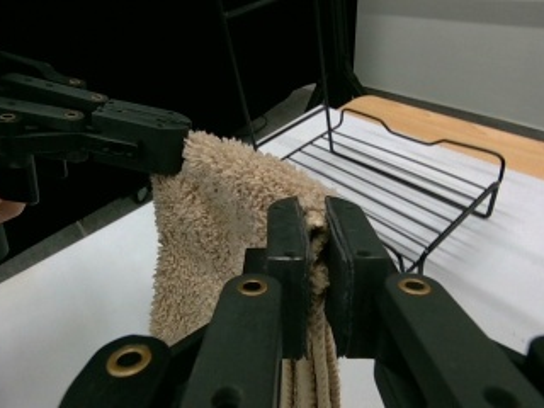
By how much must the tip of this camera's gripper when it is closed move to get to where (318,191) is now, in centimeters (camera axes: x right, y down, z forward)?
(0.4, -1.3, 0.6)

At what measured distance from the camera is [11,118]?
0.143 metres

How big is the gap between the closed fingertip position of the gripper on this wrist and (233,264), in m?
0.056

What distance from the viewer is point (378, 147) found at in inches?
17.84

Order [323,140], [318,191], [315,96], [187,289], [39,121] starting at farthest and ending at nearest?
[315,96] → [323,140] → [187,289] → [39,121] → [318,191]

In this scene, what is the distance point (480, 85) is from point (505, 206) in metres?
1.239

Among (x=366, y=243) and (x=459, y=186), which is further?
(x=459, y=186)

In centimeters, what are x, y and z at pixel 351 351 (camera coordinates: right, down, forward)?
(1.7, 3.2, 8.0)

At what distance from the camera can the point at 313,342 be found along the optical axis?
8.9cm

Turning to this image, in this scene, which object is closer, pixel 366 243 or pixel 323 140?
pixel 366 243

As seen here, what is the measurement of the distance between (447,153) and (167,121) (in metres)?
0.355

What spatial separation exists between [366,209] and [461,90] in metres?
1.309

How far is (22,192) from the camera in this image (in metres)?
0.168

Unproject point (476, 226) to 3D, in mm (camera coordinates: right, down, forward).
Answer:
(185, 21, 328)

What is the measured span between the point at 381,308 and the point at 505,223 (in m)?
0.313

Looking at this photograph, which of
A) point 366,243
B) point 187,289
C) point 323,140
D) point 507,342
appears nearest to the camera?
point 366,243

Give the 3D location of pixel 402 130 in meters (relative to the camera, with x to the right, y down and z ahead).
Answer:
(0.178, -0.101, 0.501)

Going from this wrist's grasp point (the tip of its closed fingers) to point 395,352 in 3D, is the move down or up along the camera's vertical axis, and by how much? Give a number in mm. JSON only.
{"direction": "down", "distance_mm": 20}

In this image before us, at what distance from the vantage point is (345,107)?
0.586 meters

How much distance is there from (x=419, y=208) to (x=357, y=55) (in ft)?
5.080

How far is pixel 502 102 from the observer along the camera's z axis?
4.340 feet

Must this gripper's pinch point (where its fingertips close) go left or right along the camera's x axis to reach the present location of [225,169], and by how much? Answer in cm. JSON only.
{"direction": "left", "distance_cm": 3.0}

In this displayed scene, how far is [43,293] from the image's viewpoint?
14.55 inches

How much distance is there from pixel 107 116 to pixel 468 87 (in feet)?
5.042

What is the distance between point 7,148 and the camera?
14.4cm

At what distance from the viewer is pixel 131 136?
0.157 m

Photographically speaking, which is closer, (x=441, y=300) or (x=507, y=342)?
(x=441, y=300)
